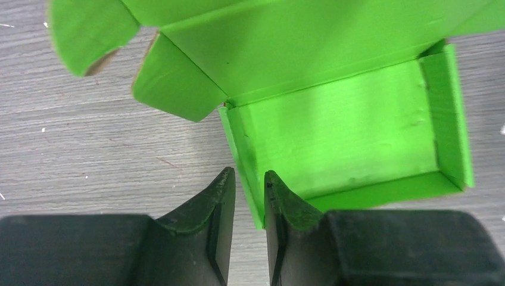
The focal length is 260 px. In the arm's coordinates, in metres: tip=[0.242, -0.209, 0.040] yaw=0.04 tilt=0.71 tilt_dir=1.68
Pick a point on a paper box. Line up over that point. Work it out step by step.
Paper box: at (329, 72)
Spot straight below the gripper: (250, 167)
Offset right in the picture ~ 0.044 m
Offset up in the picture ~ 0.058 m
Picture right, in the arm's axes = (cos(yaw), sin(yaw)) = (cos(0.04), sin(0.04)) = (0.999, 0.040)
Picture up, in the arm's axes = (-sin(yaw), cos(yaw)) = (-0.040, 0.999)
Move = offset right * picture right + offset up * picture up = 0.044 * (0.999, 0.040) + 0.058 * (-0.040, 0.999) = (0.042, 0.060) m
Goal = tip + move = (0.242, -0.209) + (0.042, 0.060) = (0.284, -0.149) m
Distance to move = sqrt(0.042**2 + 0.060**2) = 0.073 m
Lined up before moving (within 0.02 m)? 0.073 >= 0.02, so no
